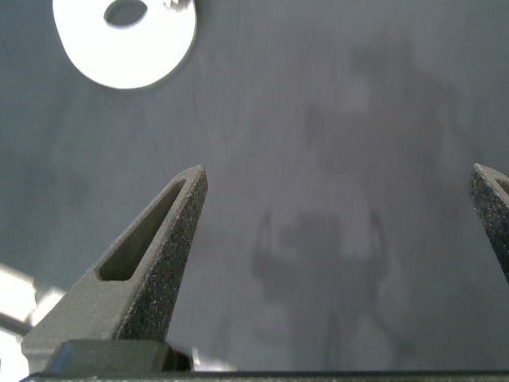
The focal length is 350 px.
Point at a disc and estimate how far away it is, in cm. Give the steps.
Pixel: (121, 58)
Edge pixels: (63, 44), (190, 44)
Span in the image = 190 − 63 = 127 px
Physical span ≈ 12.5 cm
Distance = focal length × physical span / span in the image = 350 × 12.5 / 127 = 34.4 cm
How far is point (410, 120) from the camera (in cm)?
33.4
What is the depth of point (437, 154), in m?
0.33
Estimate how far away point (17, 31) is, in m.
0.34
